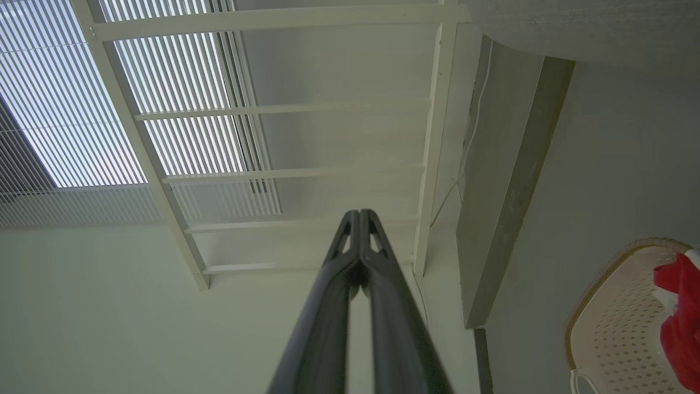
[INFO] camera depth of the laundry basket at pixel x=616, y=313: 39 centimetres.
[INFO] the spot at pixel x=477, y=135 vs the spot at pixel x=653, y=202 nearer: The spot at pixel x=653, y=202.
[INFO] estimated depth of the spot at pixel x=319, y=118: 96 centimetres.
